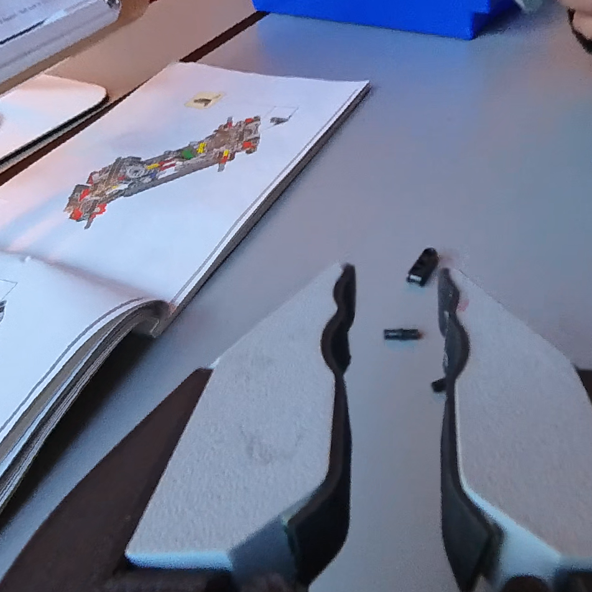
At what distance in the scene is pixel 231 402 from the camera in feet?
0.295

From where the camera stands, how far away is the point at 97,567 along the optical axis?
0.067 m

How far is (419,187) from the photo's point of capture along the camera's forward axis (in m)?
0.306

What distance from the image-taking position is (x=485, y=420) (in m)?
0.078

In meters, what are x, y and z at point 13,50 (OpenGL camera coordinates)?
(-0.169, 0.153, -0.371)

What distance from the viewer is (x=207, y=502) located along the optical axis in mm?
73

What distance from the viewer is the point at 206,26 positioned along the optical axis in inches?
22.93

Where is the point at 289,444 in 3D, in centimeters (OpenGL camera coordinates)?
(0.0, -2.4, -8.0)

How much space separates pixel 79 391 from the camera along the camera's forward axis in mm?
232

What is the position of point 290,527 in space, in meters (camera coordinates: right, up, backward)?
(0.000, -0.031, -0.067)

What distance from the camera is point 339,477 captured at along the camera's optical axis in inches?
2.87

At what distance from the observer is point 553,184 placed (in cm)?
27.8
